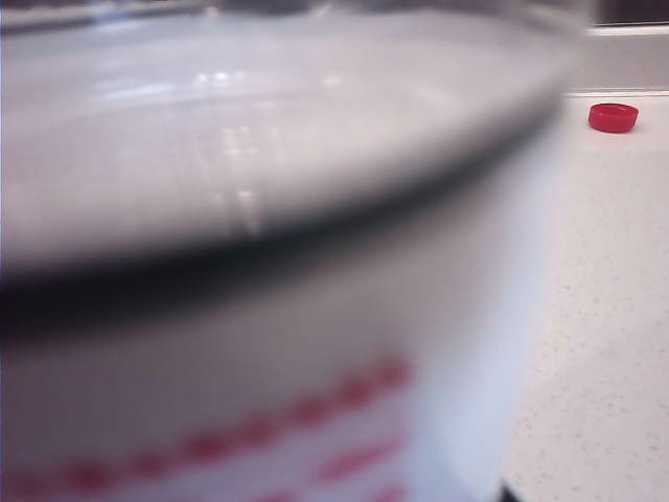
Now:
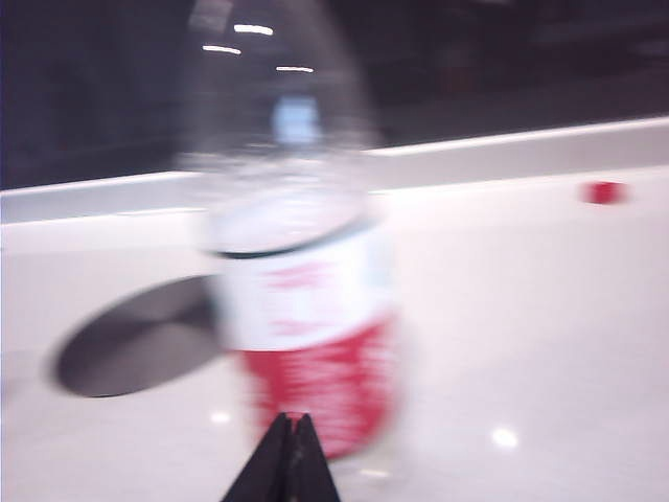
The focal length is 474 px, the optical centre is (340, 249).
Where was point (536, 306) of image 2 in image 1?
[588, 286]
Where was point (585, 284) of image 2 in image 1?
[647, 251]
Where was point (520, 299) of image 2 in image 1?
[559, 272]
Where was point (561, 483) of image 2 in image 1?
out of view
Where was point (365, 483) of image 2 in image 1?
out of view
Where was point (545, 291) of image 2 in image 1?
[592, 259]
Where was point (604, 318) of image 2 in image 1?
out of view
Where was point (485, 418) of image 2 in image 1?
out of view
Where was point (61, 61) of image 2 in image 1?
out of view
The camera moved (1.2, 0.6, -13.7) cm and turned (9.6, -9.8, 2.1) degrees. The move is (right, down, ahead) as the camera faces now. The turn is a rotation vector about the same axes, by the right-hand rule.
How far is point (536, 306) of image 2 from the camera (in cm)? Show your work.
Same point in image 1: (588, 286)
Lens distortion: small
Without the rotation = (588, 286) rotated by (-9.6, 9.8, -2.1) degrees = (715, 365)
Parallax in x = 715 − 536 = 179 px
Pixels from centre = 715 − 340 = 375 px
Depth = (focal length × move right − pixels from centre × move ahead) / parallax = (474 × 1.2 − 375 × (-13.7)) / 179 = (568.8 − (-5137.5)) / 179 = 5706.3 / 179 = 31.9 cm
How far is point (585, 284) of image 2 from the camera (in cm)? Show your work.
Same point in image 1: (647, 251)
Lens distortion: small
Without the rotation = (647, 251) rotated by (-9.6, 9.8, -2.1) degrees = (785, 323)
Parallax in x = 785 − 585 = 200 px
Pixels from centre = 785 − 340 = 445 px
Depth = (focal length × move right − pixels from centre × move ahead) / parallax = (474 × 1.2 − 445 × (-13.7)) / 200 = (568.8 − (-6096.5)) / 200 = 6665.3 / 200 = 33.3 cm
